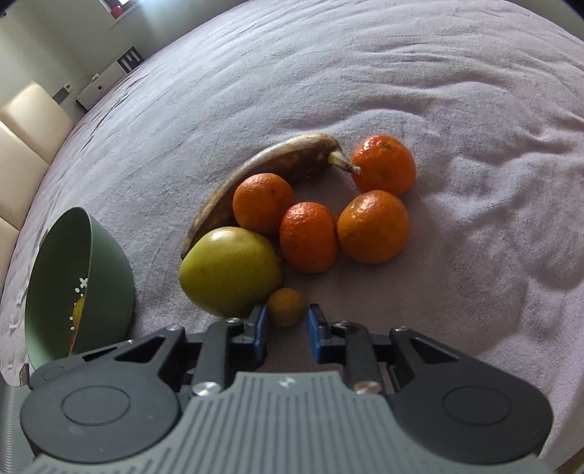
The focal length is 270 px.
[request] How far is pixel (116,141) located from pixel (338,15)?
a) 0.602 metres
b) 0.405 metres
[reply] a) 0.602 metres
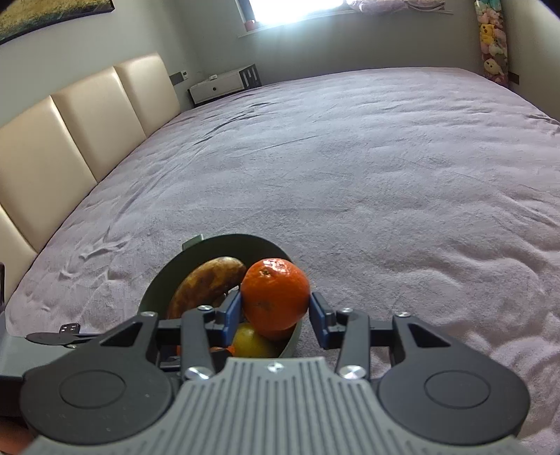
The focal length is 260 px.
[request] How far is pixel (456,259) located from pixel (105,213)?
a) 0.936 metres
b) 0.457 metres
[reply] a) 0.936 metres
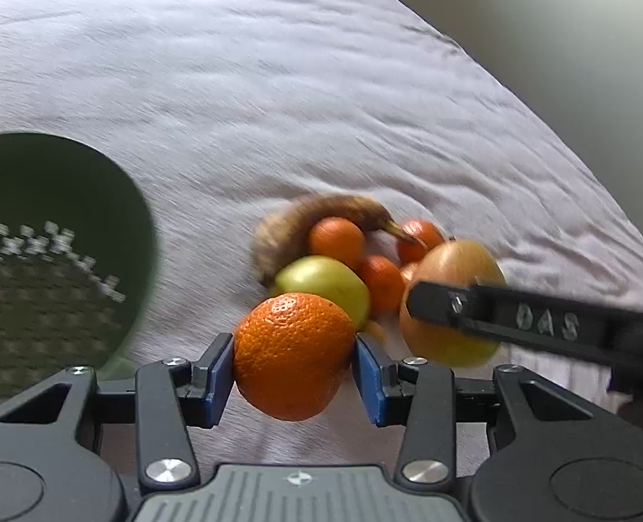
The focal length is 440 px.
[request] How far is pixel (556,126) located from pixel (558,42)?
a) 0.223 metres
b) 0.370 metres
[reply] b) 0.370 metres
